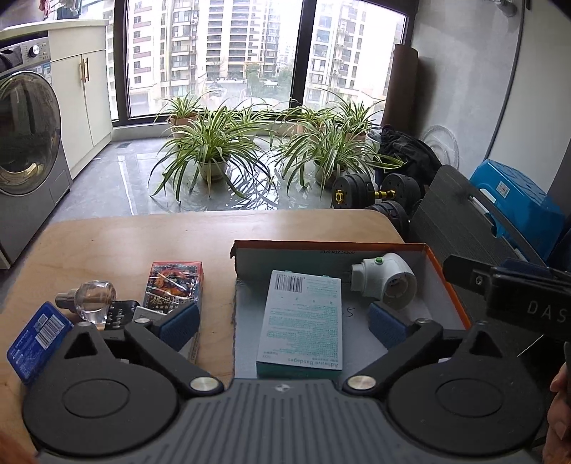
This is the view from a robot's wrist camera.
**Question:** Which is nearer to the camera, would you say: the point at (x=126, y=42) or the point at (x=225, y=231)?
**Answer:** When the point at (x=126, y=42) and the point at (x=225, y=231) are compared by distance to the camera, the closer is the point at (x=225, y=231).

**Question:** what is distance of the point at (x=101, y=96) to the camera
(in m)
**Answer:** The point at (x=101, y=96) has a depth from the camera of 1.17 m.

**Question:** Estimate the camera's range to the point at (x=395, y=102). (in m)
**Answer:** The distance between the lens and the point at (x=395, y=102) is 1.31 m.

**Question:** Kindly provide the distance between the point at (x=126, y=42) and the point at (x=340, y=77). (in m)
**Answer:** A string stretched from the point at (x=126, y=42) to the point at (x=340, y=77) would measure 1.45 m.

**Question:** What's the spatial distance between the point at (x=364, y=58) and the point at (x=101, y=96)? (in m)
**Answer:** As the crow flies, the point at (x=364, y=58) to the point at (x=101, y=96) is 1.71 m.

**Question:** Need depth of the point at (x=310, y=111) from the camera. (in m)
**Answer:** In this image, the depth of the point at (x=310, y=111) is roughly 1.45 m.

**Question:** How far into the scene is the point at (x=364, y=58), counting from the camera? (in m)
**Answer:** The camera's distance to the point at (x=364, y=58) comes out to 1.40 m.

